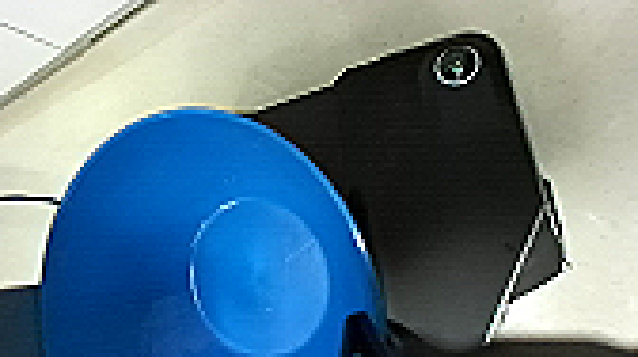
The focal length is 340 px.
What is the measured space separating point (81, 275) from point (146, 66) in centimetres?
118.2

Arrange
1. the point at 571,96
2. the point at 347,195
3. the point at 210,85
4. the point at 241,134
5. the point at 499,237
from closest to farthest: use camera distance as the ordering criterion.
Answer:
1. the point at 241,134
2. the point at 499,237
3. the point at 347,195
4. the point at 571,96
5. the point at 210,85

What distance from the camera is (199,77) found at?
41.17 inches

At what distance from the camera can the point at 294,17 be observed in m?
0.926

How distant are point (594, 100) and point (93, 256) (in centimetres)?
75.0

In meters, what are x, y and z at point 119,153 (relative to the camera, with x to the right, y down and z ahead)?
(-0.101, -0.013, 0.175)

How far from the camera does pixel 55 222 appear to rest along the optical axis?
17.6cm

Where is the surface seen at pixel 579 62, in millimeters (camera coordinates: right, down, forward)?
(469, -209, 615)

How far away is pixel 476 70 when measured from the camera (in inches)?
16.73

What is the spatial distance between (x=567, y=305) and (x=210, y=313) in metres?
0.622

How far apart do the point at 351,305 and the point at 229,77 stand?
0.939m

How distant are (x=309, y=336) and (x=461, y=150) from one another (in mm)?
317

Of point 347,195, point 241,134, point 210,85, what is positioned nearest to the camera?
point 241,134

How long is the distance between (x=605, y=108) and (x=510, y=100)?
0.326 meters

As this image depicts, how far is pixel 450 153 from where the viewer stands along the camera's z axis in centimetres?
41.8

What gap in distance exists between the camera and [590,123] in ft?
1.947

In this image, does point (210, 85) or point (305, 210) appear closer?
point (305, 210)

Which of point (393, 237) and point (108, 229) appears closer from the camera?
point (108, 229)

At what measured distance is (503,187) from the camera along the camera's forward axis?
381 mm

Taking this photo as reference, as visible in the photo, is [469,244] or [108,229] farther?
[469,244]

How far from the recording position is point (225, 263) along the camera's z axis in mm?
199

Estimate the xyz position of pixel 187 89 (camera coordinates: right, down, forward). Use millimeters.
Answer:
(-403, -277, 1061)

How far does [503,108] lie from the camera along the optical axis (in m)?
0.404
